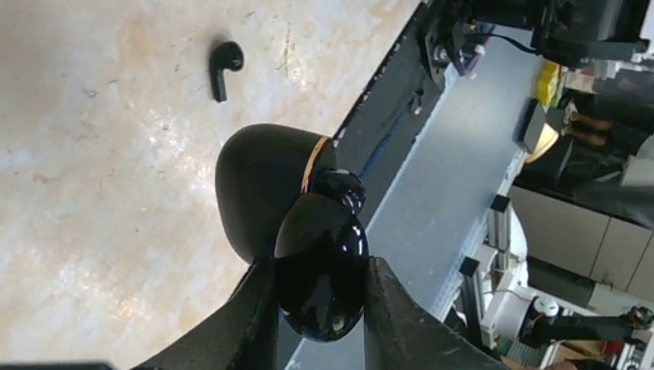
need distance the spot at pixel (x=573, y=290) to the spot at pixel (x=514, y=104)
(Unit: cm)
418.8
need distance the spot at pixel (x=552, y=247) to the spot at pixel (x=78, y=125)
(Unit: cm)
464.3
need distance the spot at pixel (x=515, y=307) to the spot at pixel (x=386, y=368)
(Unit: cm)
110.3
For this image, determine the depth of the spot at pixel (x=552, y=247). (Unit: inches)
173.9
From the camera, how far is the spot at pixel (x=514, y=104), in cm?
82.6
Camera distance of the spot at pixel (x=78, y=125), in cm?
22.4
